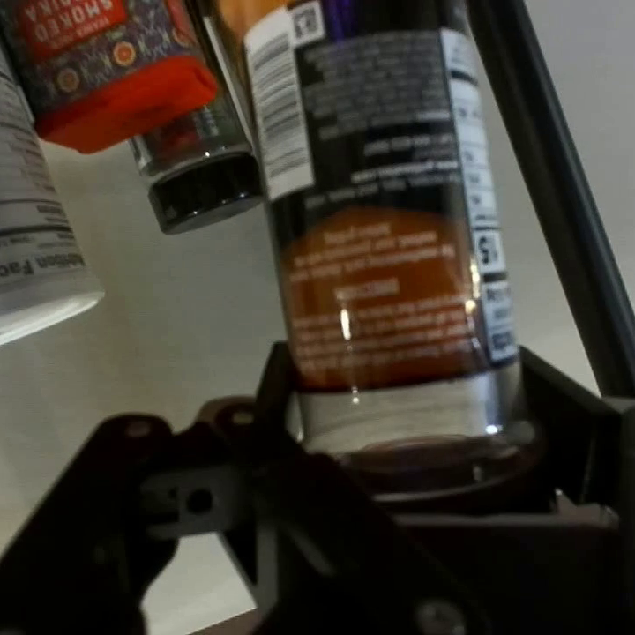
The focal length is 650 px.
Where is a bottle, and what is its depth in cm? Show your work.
Pixel: (372, 151)
Opposite edges: (276, 258), (497, 216)
Size in pixels = √((497 − 276)² + (258 − 216)²) = 225 px
True size ≈ 4.5 cm
Distance = focal length × true size ÷ size in pixels = 650 × 4.5 ÷ 225 = 13.0 cm
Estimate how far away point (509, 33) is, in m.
0.345
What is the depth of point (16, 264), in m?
0.184
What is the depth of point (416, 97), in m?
0.120
